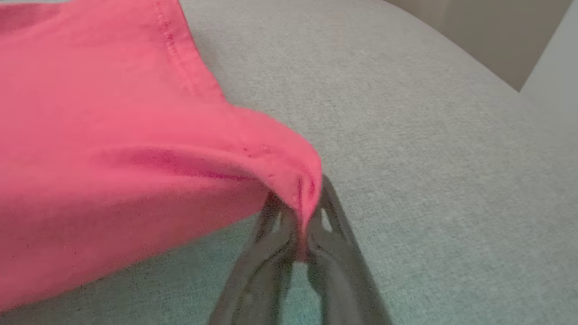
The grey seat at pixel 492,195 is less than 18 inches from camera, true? Yes.
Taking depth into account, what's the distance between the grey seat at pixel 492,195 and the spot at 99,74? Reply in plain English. It comes to 9.2 inches.
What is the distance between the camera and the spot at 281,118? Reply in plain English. 8.7 inches.
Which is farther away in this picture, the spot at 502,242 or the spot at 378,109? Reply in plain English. Probably the spot at 378,109.
